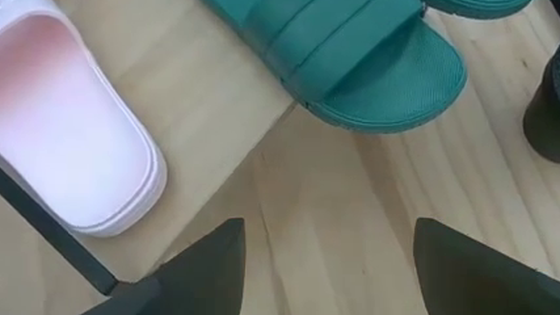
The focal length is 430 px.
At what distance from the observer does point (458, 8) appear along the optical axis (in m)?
0.307

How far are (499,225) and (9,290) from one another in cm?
49.2

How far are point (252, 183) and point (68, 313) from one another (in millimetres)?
219

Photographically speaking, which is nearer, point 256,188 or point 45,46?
point 45,46

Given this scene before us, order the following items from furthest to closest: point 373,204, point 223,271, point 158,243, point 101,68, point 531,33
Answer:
1. point 531,33
2. point 373,204
3. point 101,68
4. point 158,243
5. point 223,271

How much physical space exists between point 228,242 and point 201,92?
247 millimetres

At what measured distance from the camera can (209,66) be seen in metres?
0.329

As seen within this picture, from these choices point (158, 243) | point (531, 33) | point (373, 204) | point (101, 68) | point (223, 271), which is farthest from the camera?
point (531, 33)

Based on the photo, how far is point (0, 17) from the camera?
10.95 inches

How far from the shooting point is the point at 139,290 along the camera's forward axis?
6.8cm

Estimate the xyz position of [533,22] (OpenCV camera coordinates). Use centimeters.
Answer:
(29.4, -15.6, 48.1)

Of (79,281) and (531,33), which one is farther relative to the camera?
(531,33)

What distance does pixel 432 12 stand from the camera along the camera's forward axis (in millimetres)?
497

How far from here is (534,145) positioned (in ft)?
1.402

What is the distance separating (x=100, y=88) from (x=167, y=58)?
60 mm

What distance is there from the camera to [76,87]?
297mm

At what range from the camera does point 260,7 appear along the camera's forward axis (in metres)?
0.273

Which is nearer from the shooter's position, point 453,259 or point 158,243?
point 453,259

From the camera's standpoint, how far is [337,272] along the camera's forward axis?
1.348 feet

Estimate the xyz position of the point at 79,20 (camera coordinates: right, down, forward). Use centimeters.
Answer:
(-16.4, -11.2, 35.4)

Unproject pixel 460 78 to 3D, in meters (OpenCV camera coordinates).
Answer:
(0.121, -0.053, 0.279)

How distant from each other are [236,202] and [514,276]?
38.2 centimetres

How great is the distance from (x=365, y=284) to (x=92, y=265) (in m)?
0.248
